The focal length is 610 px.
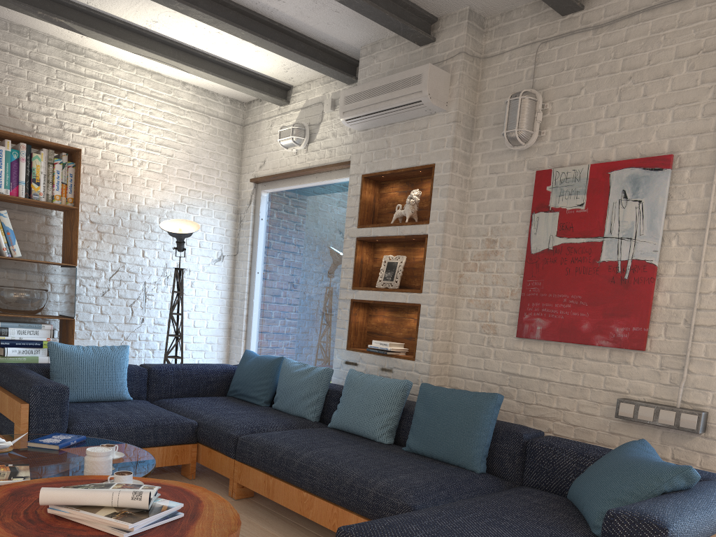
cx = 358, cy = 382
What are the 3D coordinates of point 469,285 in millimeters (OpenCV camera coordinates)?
(707, -612, 3864)

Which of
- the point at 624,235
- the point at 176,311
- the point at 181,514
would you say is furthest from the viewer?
the point at 176,311

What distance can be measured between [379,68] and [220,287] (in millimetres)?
2562

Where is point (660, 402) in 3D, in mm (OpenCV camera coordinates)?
(1494, 100, 3011)

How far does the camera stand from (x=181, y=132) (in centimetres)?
540

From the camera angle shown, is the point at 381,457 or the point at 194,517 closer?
the point at 194,517

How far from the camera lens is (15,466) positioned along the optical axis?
2500mm

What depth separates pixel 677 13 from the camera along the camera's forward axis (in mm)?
2935

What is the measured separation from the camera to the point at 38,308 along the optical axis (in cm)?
452

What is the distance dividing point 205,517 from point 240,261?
13.8 ft

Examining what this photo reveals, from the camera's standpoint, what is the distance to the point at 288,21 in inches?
159

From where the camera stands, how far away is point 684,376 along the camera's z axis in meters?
2.90

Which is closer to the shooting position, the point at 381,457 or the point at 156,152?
the point at 381,457

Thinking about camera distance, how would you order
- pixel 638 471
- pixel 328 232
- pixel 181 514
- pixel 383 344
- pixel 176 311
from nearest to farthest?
pixel 181 514 → pixel 638 471 → pixel 383 344 → pixel 328 232 → pixel 176 311

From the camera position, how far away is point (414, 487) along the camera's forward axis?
2.73m

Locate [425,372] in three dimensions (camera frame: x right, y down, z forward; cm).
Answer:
(43, -6, 391)

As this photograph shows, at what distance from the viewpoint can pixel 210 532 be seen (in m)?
1.92

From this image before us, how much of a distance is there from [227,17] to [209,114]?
5.75 feet

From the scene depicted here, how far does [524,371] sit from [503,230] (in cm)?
86

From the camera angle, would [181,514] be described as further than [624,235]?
No

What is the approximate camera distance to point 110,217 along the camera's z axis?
16.7ft

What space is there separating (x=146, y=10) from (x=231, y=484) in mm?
3194

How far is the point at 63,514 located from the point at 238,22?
342 cm
